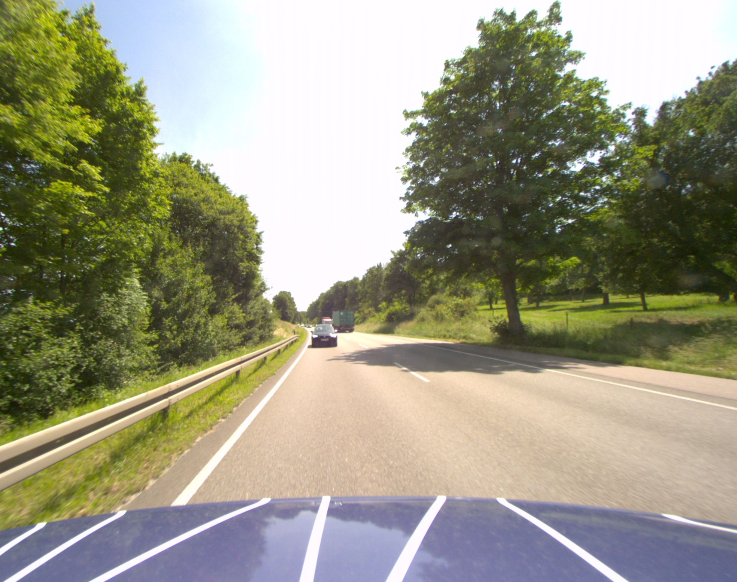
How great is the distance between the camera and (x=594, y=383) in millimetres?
9041

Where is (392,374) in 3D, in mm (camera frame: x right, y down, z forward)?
(703, 2702, 10986)

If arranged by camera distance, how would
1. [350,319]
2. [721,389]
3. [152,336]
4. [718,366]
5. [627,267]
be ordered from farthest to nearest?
1. [350,319]
2. [627,267]
3. [718,366]
4. [152,336]
5. [721,389]

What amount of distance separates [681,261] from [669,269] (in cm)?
63

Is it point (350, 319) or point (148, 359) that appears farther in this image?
point (350, 319)

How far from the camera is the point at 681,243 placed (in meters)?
22.9

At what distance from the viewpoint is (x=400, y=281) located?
5532cm

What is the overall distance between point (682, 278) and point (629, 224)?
586 cm

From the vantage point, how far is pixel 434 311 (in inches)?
1875

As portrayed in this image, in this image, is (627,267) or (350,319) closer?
(627,267)

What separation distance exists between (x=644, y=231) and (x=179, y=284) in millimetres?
25843

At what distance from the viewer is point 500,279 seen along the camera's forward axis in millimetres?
24942

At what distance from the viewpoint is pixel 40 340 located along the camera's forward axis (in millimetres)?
5930

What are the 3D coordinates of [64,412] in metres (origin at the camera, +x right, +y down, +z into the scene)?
(-6.81, 2.69, 6.62)

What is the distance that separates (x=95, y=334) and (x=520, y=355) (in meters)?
17.3

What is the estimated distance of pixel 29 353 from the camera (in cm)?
614

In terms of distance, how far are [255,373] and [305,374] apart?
169 cm

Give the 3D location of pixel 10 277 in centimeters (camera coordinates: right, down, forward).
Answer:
(-660, -28, 555)

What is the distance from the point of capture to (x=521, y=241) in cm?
1889

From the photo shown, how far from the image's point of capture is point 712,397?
24.6ft

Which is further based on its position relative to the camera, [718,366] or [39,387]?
[718,366]

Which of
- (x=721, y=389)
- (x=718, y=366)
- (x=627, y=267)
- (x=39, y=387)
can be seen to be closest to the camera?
(x=39, y=387)

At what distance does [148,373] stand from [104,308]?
3.14 m
